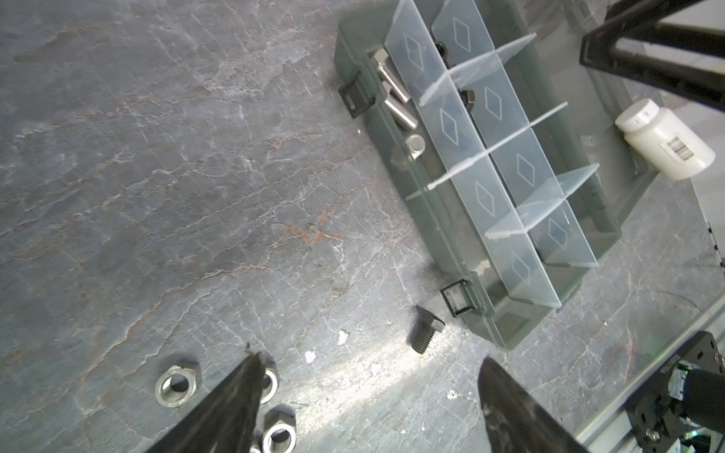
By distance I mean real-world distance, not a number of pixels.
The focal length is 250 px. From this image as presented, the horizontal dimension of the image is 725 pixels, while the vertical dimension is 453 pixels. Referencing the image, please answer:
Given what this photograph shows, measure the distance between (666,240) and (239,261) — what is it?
1.889 ft

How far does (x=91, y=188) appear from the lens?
177mm

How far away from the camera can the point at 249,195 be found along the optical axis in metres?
0.21

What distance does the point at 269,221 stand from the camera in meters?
0.21

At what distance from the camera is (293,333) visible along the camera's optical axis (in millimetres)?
207

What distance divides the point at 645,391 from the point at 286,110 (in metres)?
0.52

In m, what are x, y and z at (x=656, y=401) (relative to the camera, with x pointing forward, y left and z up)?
(0.315, -0.359, -0.208)

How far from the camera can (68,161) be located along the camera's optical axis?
174mm

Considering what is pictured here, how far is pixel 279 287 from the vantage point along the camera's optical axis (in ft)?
0.68

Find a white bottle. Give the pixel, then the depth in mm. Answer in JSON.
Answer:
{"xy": [662, 142], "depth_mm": 327}

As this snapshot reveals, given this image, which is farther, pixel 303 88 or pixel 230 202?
pixel 303 88

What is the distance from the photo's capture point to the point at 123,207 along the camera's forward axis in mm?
181

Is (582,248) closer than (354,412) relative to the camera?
No

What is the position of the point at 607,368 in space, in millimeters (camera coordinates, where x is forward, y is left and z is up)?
(311, -294, -167)

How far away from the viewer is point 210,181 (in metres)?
0.20

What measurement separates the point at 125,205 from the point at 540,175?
351 millimetres

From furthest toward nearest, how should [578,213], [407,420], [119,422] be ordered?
[578,213], [407,420], [119,422]

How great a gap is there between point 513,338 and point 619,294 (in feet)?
0.76
